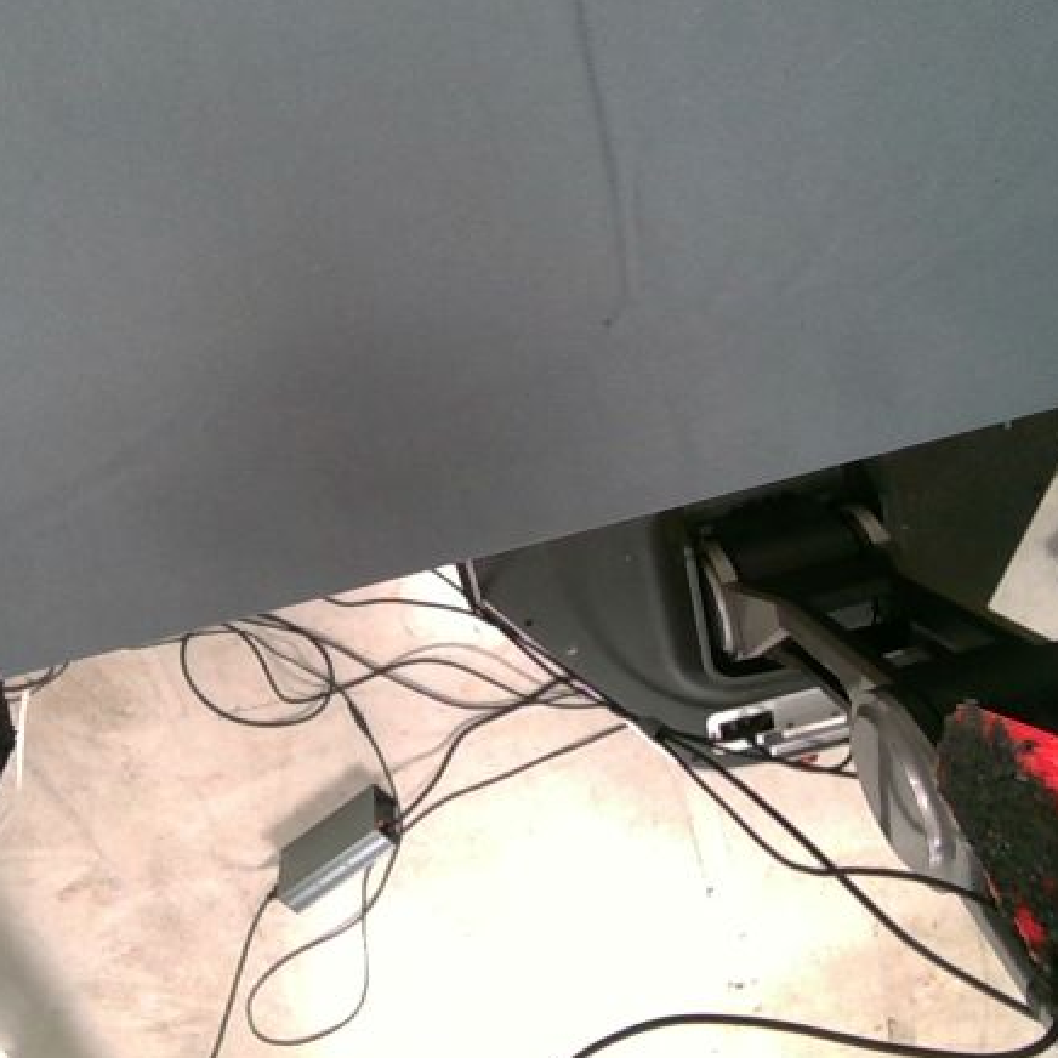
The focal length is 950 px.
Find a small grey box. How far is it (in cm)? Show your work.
Position in the image: (343, 843)
Opposite edges: (317, 823), (353, 874)
Size in the image = √((353 − 317)² + (874 − 823)²) = 62 px
Physical size ≈ 11.0 cm
Distance = focal length × physical size ÷ size in the image = 950 × 11.0 ÷ 62 = 168.5 cm
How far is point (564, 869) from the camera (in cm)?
172.9
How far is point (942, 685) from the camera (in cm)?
59.8
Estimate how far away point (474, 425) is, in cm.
30.1
